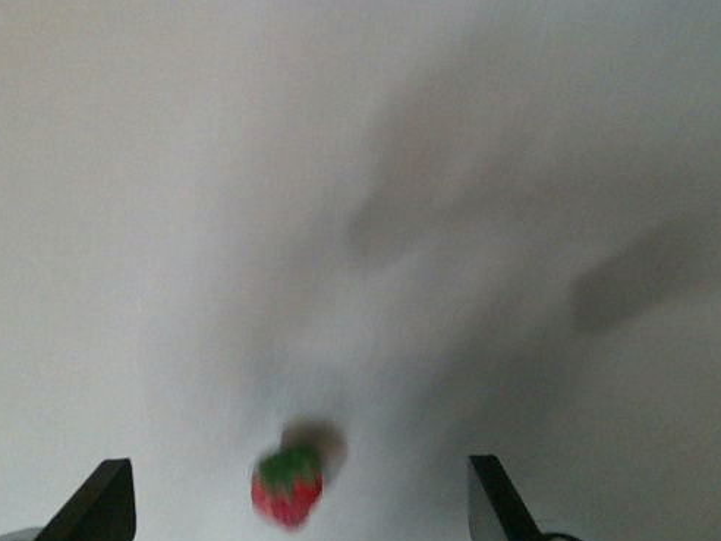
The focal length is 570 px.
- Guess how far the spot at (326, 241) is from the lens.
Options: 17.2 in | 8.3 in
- 8.3 in
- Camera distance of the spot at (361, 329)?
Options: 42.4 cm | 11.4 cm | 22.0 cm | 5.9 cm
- 22.0 cm
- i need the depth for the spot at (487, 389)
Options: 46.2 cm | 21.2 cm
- 21.2 cm
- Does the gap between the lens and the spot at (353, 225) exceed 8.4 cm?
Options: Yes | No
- Yes
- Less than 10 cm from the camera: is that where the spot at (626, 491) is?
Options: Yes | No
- No
